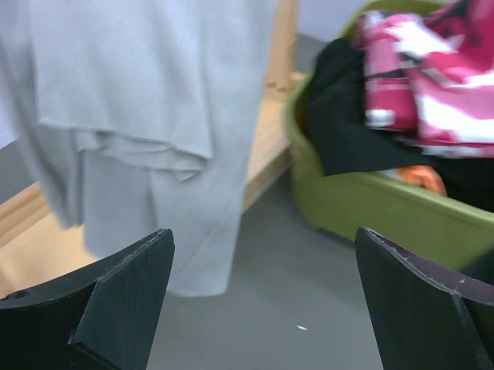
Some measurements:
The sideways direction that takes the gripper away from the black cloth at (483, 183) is left.
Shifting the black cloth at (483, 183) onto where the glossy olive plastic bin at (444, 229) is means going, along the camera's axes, 6.4 cm to the left, 4.4 cm down and 3.8 cm back.
